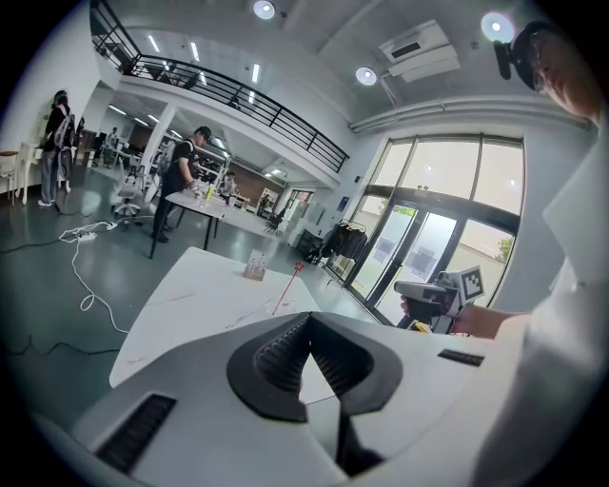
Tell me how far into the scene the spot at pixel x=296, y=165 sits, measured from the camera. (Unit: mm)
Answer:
3940 millimeters
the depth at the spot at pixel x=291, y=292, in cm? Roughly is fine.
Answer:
76 centimeters
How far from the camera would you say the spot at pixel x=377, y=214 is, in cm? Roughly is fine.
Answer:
339 centimeters
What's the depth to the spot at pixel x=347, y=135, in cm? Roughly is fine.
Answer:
436 centimeters
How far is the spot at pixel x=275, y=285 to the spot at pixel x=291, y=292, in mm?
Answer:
96 millimeters
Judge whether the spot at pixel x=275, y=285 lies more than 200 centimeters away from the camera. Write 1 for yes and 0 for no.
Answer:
0
